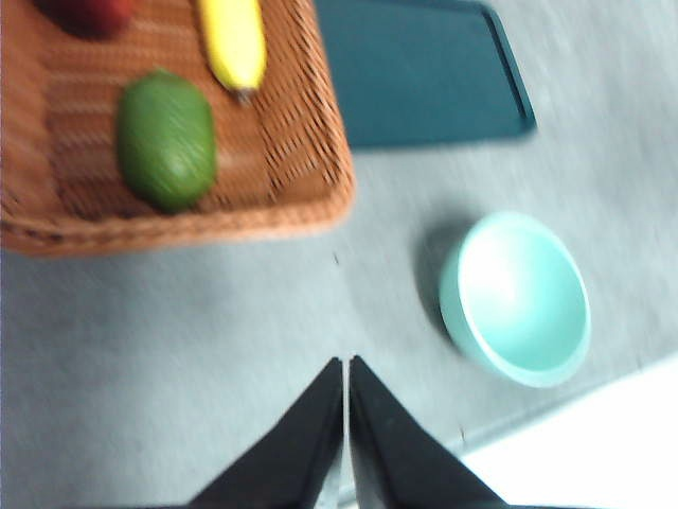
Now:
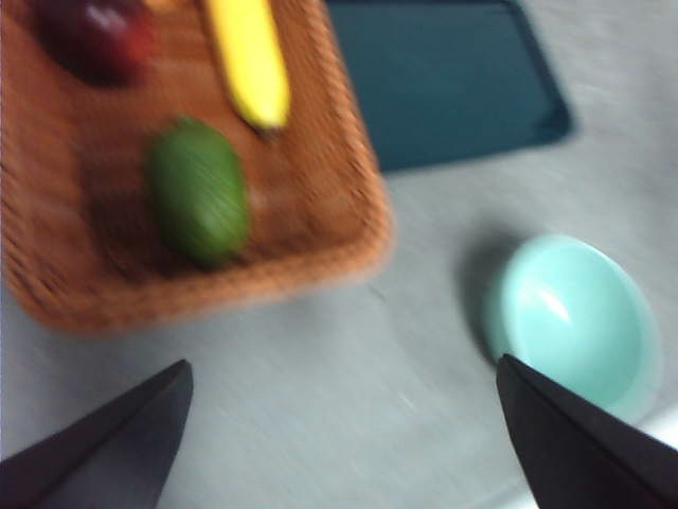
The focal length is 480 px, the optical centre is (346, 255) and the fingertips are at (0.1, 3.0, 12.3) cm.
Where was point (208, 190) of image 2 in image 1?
[180, 137]
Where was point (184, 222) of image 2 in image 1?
[152, 165]
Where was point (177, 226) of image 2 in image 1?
[143, 167]
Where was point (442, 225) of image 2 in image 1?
[404, 203]
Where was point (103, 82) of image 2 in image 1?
[83, 34]
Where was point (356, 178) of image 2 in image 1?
[323, 140]
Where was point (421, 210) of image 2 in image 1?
[385, 188]
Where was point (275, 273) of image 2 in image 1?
[238, 220]
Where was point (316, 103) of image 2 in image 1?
[290, 69]
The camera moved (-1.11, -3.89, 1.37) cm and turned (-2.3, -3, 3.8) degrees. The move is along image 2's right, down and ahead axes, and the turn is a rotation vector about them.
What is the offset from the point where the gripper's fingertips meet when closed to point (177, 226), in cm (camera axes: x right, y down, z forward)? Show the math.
Same point in image 1: (143, 167)
Lens distortion: small
Without the rotation = (143, 167) rotated by (2.3, 3, -3.8) degrees = (165, 162)
Shift in y = 162 - 226 = -64 px
Pixels from centre = 162 - 255 = -93 px
Depth = (focal length * move down - pixels from centre * move ahead) / shift = (480 * (-3.89) - (-93) * 1.37) / (-64) = (-1867.2 - (-127.41)) / (-64) = -1739.79 / (-64) = 27.2 cm
Right of the camera = (x - centre x) * depth / focal length = (177 - 346) * 27.2 / 480 = -9.6 cm
Down from the camera = (y - centre y) * depth / focal length = (226 - 255) * 27.2 / 480 = -1.6 cm
From the fingertips = (right, down, depth) - fingertips = (-9.6, -1.6, 27.2) - (0.1, 3.0, 12.3) = (-9.7, -4.6, 14.9) cm
Between the fingers? no
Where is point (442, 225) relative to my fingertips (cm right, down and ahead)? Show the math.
Same point in image 1: (404, 203)
Lens distortion: small
Without the rotation = (404, 203) rotated by (2.3, 3, -3.8) degrees = (426, 178)
Shift in y = 178 - 225 = -47 px
Pixels from centre = 178 - 255 = -77 px
Depth = (focal length * move down - pixels from centre * move ahead) / shift = (480 * (-3.89) - (-77) * 1.37) / (-47) = (-1867.2 - (-105.49)) / (-47) = -1761.71 / (-47) = 37.5 cm
Right of the camera = (x - centre x) * depth / focal length = (442 - 346) * 37.5 / 480 = 7.5 cm
Down from the camera = (y - centre y) * depth / focal length = (225 - 255) * 37.5 / 480 = -2.3 cm
From the fingertips = (right, down, depth) - fingertips = (7.5, -2.3, 37.5) - (0.1, 3.0, 12.3) = (7.4, -5.3, 25.2) cm
Between the fingers? no
